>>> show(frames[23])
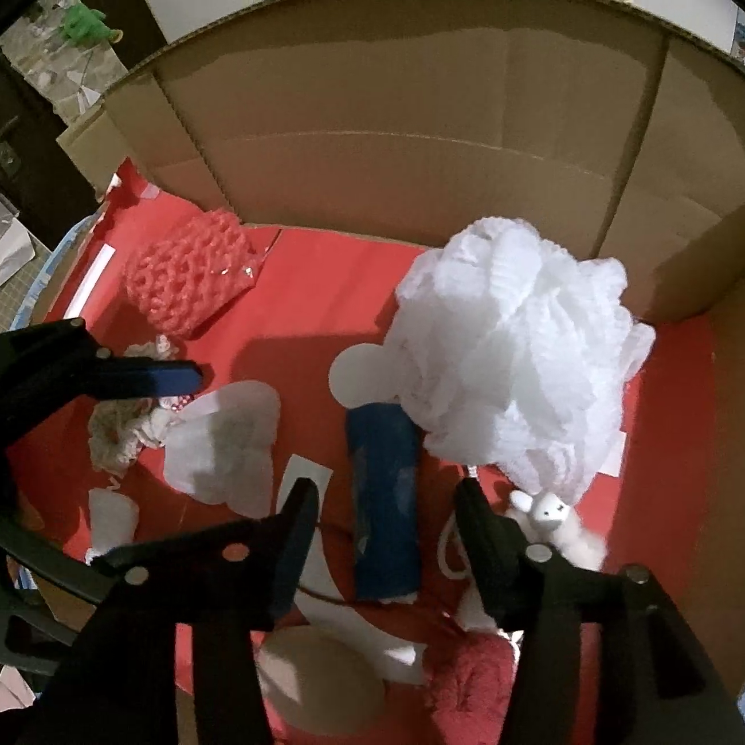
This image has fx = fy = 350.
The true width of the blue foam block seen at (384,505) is 23 mm.
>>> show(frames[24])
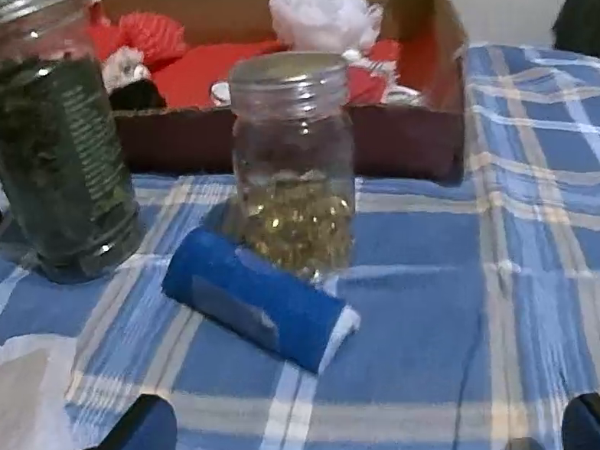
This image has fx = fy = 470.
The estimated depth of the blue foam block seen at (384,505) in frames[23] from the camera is 118 mm.
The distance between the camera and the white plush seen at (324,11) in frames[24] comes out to 323 mm.
